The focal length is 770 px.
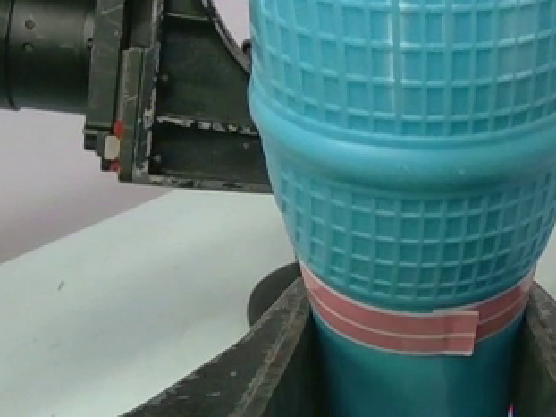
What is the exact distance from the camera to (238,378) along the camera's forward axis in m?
0.097

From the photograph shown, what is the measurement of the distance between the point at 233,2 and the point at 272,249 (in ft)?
1.094

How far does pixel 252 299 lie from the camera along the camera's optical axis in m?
0.663

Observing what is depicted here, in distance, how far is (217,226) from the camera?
79.9 cm

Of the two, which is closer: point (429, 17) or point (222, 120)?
point (429, 17)

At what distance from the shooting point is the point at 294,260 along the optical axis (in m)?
0.721

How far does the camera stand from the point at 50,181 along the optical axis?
874mm

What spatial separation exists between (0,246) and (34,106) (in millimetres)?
570

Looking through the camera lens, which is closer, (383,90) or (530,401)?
(383,90)

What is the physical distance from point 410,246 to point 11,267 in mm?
751

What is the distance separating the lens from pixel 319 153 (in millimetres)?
90

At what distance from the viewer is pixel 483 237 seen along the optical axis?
3.69 inches

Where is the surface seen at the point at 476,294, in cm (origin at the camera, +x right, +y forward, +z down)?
(2.7, 10.0, 1.2)

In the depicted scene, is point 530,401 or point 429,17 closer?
point 429,17

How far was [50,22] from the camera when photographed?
0.312 meters

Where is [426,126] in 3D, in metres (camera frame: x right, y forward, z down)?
(0.016, 0.083, -0.009)

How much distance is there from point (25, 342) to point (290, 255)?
0.233 metres

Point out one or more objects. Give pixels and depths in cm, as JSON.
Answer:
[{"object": "cyan-blue microphone", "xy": [424, 99], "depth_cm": 8.2}]
